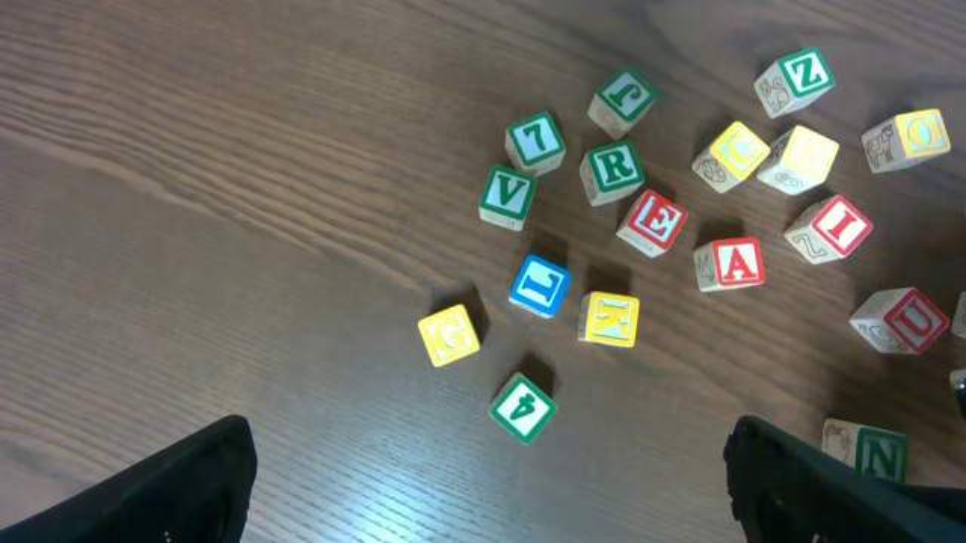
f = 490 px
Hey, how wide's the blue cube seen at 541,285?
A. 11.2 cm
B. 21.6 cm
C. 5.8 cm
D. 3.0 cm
D.

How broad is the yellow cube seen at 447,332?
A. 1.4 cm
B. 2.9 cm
B.

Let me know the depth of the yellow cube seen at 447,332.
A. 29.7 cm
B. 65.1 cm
A.

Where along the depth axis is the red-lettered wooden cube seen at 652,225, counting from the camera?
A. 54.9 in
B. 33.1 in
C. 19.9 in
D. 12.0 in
D.

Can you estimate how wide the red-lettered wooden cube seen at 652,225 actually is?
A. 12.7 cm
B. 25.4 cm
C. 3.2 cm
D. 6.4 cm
C.

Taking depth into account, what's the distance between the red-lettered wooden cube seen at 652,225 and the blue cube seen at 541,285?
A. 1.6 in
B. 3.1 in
B.

